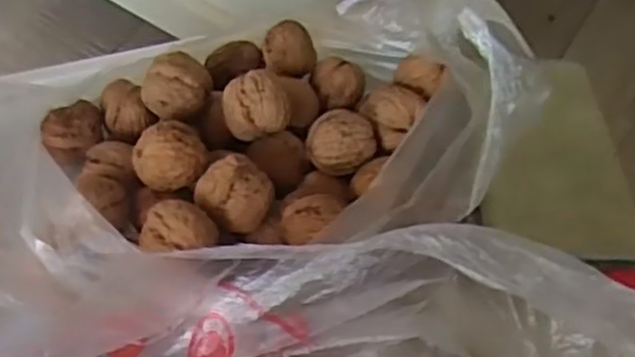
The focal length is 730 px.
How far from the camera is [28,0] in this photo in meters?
0.787

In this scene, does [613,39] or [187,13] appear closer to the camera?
[187,13]

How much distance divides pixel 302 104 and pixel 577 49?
20.71 inches

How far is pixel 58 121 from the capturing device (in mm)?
401

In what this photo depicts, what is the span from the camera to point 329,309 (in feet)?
1.023

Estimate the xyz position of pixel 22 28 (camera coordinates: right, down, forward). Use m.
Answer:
(-0.323, -0.165, 0.771)

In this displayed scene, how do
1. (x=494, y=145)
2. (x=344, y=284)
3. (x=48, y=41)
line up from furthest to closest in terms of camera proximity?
1. (x=48, y=41)
2. (x=494, y=145)
3. (x=344, y=284)

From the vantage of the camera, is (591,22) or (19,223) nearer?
(19,223)

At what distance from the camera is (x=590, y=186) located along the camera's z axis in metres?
0.454

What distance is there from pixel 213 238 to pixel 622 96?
0.616 metres

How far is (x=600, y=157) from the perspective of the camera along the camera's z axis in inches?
18.29

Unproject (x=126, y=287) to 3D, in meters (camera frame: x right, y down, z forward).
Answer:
(-0.087, 0.050, 0.322)

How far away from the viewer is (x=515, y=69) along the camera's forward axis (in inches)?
12.19

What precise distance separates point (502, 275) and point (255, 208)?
159mm

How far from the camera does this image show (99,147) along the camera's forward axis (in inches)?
15.82

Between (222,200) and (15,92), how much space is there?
112mm

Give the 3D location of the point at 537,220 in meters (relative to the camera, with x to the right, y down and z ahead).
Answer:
(0.126, 0.025, 0.438)

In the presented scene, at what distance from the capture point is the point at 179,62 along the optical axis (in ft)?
1.317

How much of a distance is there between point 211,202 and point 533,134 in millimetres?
213

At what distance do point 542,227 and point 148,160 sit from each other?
22.8cm

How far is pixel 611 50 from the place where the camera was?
0.848 meters

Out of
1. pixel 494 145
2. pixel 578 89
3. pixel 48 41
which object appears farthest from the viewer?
pixel 48 41

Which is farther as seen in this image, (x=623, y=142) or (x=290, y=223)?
(x=623, y=142)
